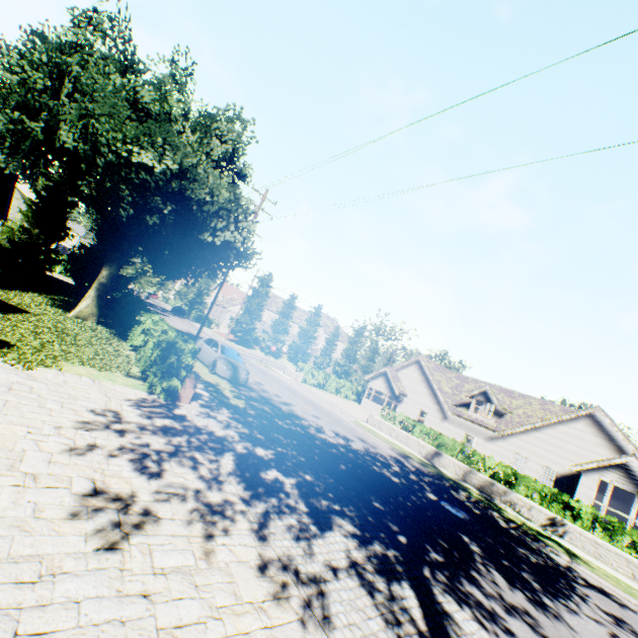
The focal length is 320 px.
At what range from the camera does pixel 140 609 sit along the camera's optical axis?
322cm

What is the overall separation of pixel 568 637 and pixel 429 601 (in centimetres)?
340

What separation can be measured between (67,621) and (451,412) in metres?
31.5

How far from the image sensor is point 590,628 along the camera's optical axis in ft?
23.1

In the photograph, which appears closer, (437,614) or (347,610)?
(347,610)

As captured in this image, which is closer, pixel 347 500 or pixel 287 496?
pixel 287 496

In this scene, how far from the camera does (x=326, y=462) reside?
1053cm

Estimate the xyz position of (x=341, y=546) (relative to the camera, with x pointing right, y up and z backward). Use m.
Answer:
(0.41, -4.12, -5.86)

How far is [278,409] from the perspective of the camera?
1558 centimetres

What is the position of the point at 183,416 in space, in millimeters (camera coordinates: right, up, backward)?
(-3794, -2751, -9071)

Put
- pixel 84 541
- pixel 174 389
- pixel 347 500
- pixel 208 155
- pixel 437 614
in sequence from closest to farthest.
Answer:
pixel 84 541, pixel 437 614, pixel 347 500, pixel 174 389, pixel 208 155

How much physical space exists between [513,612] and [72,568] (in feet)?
25.1

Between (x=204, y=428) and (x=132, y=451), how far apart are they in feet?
9.15

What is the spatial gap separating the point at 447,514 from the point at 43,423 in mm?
11319

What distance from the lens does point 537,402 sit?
29468mm

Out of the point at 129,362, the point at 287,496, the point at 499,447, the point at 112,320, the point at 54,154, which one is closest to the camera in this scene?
the point at 287,496

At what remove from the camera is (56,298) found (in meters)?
19.3

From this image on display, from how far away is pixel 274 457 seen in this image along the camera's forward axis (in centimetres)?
879

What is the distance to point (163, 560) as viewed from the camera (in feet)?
12.9

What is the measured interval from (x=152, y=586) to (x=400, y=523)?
21.4 ft

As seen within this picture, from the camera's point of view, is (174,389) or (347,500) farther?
(174,389)

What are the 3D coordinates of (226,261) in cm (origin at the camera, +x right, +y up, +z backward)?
(-561, 344, -1961)

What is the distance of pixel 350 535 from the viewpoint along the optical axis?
636 centimetres
